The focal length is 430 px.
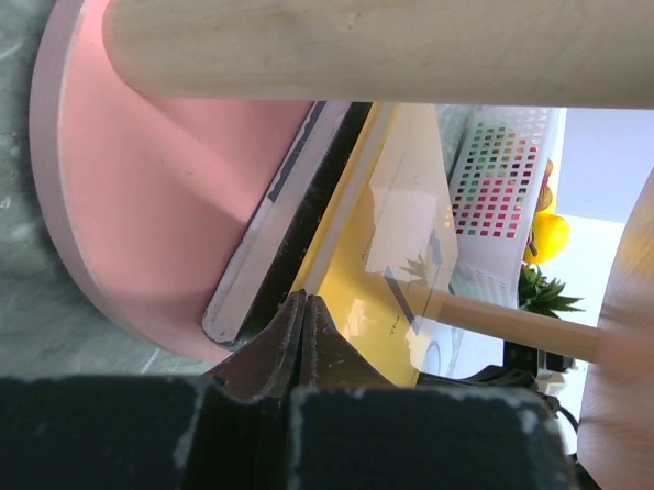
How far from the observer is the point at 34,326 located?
0.142 m

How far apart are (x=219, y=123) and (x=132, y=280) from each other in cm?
6.3

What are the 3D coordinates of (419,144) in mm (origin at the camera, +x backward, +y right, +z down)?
(-234, 50, -54)

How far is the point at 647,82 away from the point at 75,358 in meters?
0.181

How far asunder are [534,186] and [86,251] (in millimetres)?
437

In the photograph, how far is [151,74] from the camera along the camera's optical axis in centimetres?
11.6

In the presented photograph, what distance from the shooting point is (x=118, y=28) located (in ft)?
0.369

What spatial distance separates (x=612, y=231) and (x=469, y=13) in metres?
0.878

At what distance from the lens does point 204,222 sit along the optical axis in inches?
6.31

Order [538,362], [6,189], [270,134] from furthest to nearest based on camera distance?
[538,362] > [270,134] > [6,189]

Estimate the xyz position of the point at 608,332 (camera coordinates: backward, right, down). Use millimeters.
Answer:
(-310, 205, 64)

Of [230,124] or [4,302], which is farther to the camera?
[230,124]

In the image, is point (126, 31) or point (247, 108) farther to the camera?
point (247, 108)

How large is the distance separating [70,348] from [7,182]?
0.062 metres

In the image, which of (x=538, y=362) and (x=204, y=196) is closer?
(x=204, y=196)

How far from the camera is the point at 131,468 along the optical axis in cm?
2.9

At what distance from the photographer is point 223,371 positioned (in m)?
0.080

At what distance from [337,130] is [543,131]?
1.243 feet

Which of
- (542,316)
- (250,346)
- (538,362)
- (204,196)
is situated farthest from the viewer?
(538,362)

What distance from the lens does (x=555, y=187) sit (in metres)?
0.674

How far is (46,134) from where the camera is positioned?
11.4 cm

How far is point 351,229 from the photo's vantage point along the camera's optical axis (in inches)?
7.14

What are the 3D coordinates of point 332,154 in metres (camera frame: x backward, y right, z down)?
(-0.189, 0.002, -0.039)
